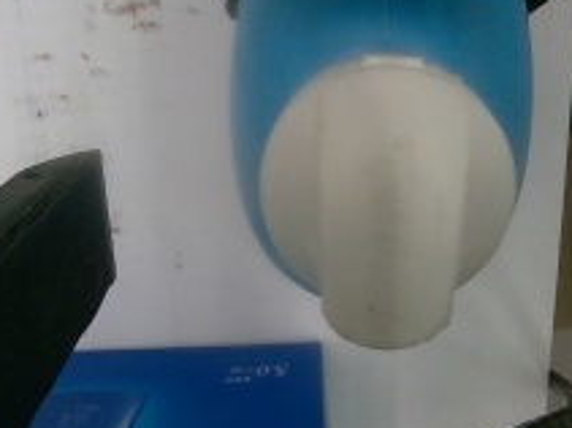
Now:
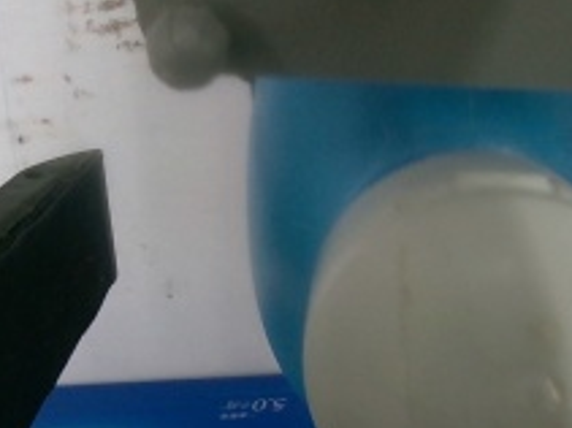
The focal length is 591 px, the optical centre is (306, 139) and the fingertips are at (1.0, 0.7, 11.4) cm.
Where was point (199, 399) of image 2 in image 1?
[205, 364]
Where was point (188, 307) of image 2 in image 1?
[195, 277]
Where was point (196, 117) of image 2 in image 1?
[204, 96]
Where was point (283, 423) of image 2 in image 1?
[284, 385]
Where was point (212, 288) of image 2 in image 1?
[218, 260]
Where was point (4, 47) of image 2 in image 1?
[25, 26]
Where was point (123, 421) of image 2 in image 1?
[134, 382]
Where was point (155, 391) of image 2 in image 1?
[164, 357]
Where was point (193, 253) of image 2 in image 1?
[200, 226]
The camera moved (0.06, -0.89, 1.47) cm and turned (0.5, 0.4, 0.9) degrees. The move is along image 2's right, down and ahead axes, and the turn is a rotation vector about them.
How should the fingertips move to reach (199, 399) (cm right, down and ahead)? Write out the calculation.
Match in image 1: (205, 364)
Lens distortion: small
Without the rotation = (205, 364) rotated by (-0.5, -0.4, -0.9) degrees = (204, 372)
Shift in y = 372 - 399 = -27 px
Pixels from centre = 372 - 139 = 233 px
Depth = (focal length · move down - pixels from centre · move ahead) / shift = (591 · (-0.89) - 233 · 1.47) / (-27) = (-525.99 - 342.51) / (-27) = -868.5 / (-27) = 32.2 cm
Right of the camera ≈ -5.9 cm
Down from the camera ≈ 14.3 cm
Offset = (right, down, depth) - fingertips = (-5.9, 14.3, 32.2) - (1.0, 0.7, 11.4) = (-6.9, 13.6, 20.8) cm
Would the fingertips close on that exact spot? no
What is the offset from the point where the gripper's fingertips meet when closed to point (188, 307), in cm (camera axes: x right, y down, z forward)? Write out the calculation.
Match in image 1: (195, 277)
Lens distortion: small
Without the rotation = (195, 277) rotated by (-0.5, -0.4, -0.9) degrees = (193, 284)
Shift in y = 284 - 307 = -23 px
Pixels from centre = 284 - 139 = 145 px
Depth = (focal length · move down - pixels from centre · move ahead) / shift = (591 · (-0.89) - 145 · 1.47) / (-23) = (-525.99 - 213.15) / (-23) = -739.14 / (-23) = 32.1 cm
Right of the camera = (x - centre x) · depth / focal length = (188 - 306) · 32.1 / 591 = -6.4 cm
Down from the camera = (y - centre y) · depth / focal length = (307 - 139) · 32.1 / 591 = 9.1 cm
Offset = (right, down, depth) - fingertips = (-6.4, 9.1, 32.1) - (1.0, 0.7, 11.4) = (-7.4, 8.4, 20.7) cm
Would the fingertips close on that exact spot? no
